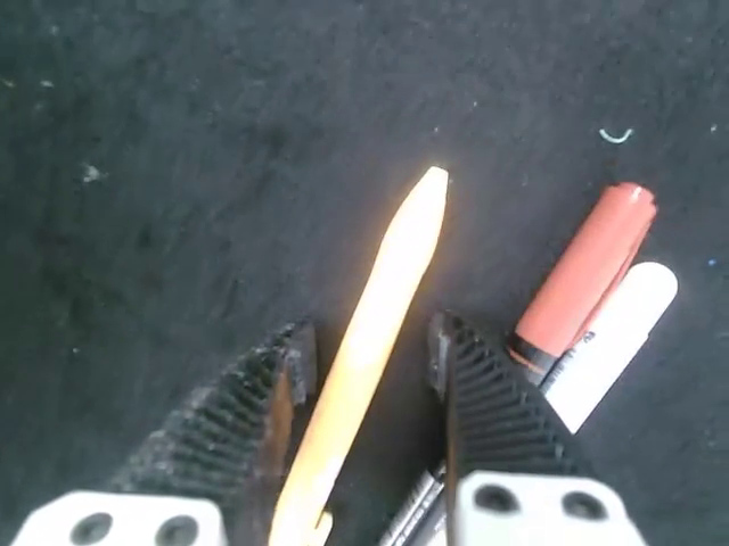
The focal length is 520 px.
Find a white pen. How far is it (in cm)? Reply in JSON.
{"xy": [615, 330], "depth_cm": 12.1}
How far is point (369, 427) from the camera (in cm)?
12.9
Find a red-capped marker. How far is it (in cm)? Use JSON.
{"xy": [581, 279], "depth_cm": 11.7}
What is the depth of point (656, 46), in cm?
11.2
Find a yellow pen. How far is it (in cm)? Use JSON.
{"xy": [393, 262], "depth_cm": 11.2}
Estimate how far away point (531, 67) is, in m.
0.111
